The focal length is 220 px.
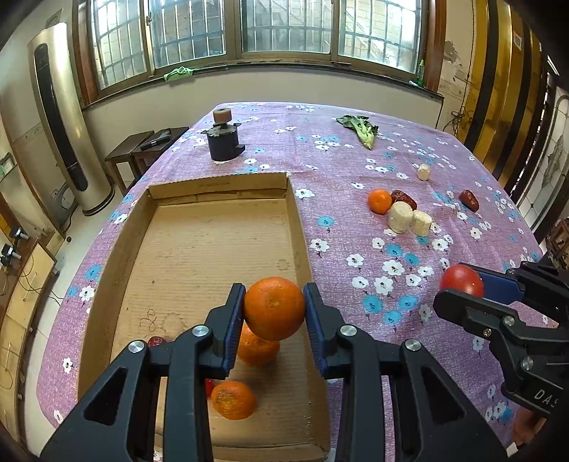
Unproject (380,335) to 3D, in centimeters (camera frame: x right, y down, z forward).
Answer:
(10.0, 9.6, 17.2)

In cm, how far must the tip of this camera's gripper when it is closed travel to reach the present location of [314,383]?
9.0

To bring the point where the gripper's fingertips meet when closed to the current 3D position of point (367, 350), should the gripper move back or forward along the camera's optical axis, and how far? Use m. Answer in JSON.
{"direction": "back", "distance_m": 0.065}

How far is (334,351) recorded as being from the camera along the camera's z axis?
0.238 feet

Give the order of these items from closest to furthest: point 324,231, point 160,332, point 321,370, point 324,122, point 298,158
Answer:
1. point 321,370
2. point 160,332
3. point 324,231
4. point 298,158
5. point 324,122

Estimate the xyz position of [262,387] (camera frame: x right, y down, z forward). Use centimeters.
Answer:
(-0.9, 12.5, 14.5)

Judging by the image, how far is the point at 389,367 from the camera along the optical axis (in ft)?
0.204

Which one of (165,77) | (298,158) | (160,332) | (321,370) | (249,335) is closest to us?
(321,370)

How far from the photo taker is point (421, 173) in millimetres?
342

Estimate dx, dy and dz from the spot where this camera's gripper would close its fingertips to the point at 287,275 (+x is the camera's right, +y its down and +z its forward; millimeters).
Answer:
(15, 9, 90)

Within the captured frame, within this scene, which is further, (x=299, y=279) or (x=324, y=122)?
(x=324, y=122)

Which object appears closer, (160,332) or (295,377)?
(295,377)

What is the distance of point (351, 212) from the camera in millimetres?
285

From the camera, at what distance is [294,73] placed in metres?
1.033

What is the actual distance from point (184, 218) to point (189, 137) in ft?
0.929

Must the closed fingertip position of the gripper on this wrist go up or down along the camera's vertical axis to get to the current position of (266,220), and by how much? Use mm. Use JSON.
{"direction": "up", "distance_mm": 51}

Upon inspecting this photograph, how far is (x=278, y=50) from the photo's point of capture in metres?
1.061

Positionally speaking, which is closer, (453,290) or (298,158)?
(453,290)

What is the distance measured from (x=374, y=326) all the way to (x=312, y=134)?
0.426 meters

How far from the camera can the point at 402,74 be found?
0.960m

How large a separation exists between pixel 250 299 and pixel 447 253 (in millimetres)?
277

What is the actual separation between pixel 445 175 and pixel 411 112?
3.608 ft

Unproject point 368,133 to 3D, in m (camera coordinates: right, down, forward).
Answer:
(0.215, -0.228, 0.429)

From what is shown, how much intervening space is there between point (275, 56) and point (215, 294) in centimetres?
145.9

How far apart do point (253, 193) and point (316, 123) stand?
34.7cm

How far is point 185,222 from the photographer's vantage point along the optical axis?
273 mm

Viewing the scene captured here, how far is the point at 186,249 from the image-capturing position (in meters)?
0.242
